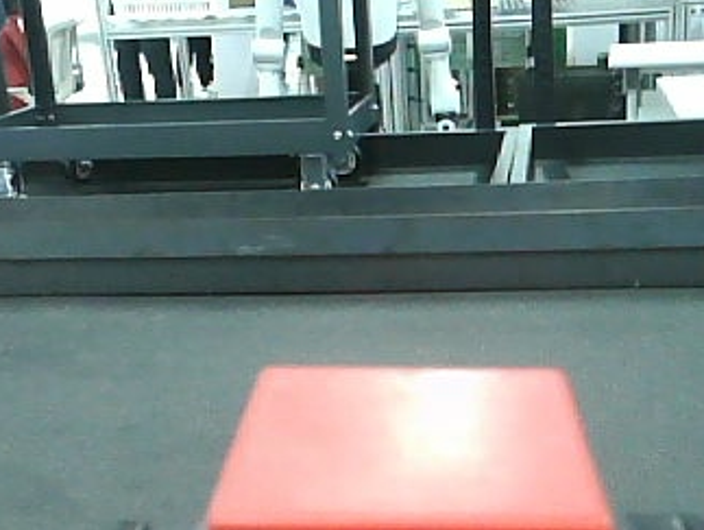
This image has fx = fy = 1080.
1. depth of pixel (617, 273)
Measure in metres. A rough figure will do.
1.01
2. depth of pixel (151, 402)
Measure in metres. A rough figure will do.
0.85
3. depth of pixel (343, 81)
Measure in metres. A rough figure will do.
1.72
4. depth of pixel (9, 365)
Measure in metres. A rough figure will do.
0.94
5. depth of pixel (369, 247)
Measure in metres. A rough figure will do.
1.04
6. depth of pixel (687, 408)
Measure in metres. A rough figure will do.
0.76
